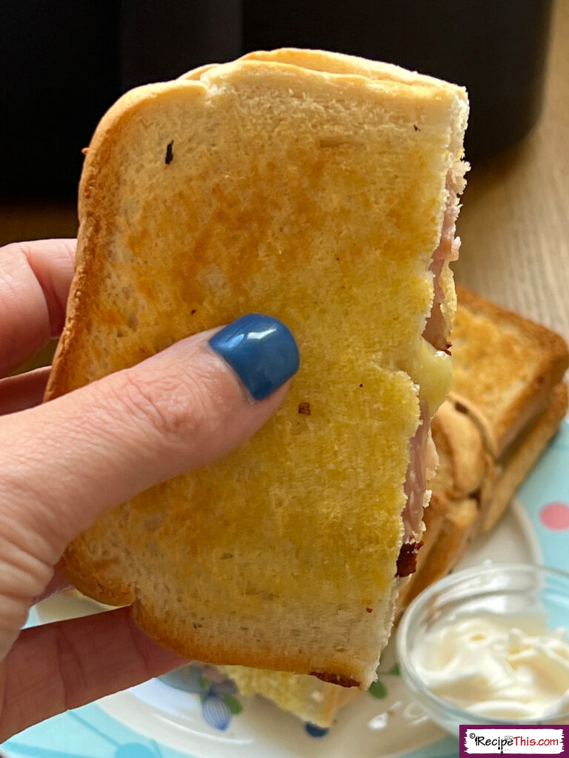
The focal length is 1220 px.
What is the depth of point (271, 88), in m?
0.21
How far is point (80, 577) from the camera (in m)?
0.23
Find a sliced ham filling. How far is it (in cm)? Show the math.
Pixel: (438, 342)
Edges: (405, 575), (463, 163)
Span in pixels = √((463 − 405)² + (575 − 163)²) = 416 px
Real span ≈ 7.8 cm
Depth = focal length × real span / span in pixels = 1220 × 7.8 / 416 = 22.9 cm
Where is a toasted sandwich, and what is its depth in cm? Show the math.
Pixel: (351, 304)
Edges: (264, 668), (287, 49)
Span in pixels = √((287 − 264)² + (668 − 49)²) = 619 px
Real span ≈ 11.1 cm
Depth = focal length × real span / span in pixels = 1220 × 11.1 / 619 = 21.9 cm
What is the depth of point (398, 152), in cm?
20.9
